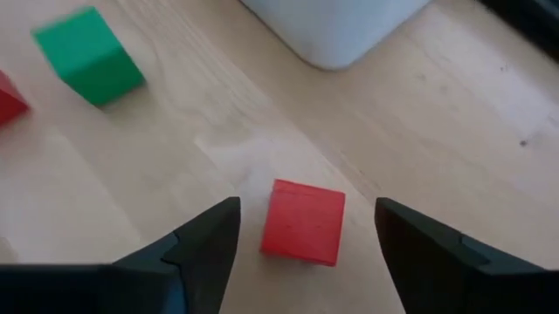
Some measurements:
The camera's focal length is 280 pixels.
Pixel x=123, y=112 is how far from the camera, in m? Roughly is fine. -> 0.15 m
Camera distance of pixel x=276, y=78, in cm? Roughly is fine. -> 16 cm
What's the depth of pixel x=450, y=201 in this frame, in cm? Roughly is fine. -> 15 cm
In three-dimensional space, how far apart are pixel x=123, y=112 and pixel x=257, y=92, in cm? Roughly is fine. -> 7 cm
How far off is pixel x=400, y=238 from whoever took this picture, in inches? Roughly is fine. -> 3 in
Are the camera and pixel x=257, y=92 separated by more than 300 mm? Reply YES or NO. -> NO
